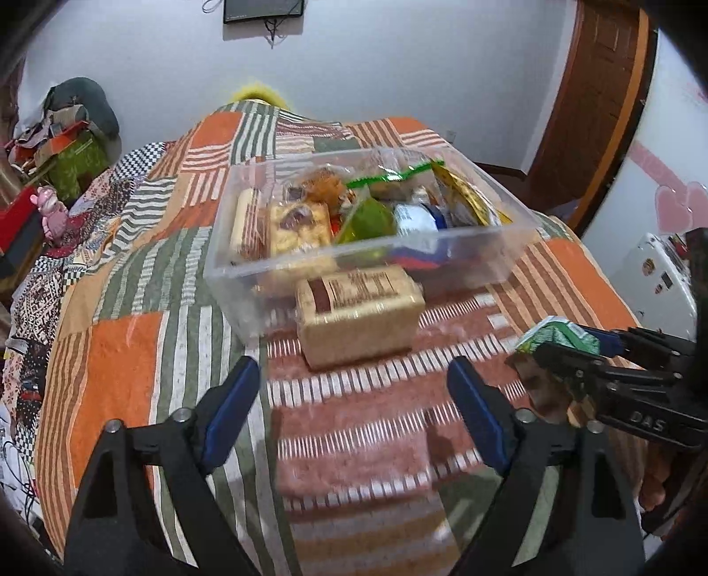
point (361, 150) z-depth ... 10.2 inches
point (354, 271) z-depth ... 6.7 inches
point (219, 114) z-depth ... 22.9 inches
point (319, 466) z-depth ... 5.1 inches
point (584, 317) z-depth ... 8.1 inches
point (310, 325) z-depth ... 5.6 inches
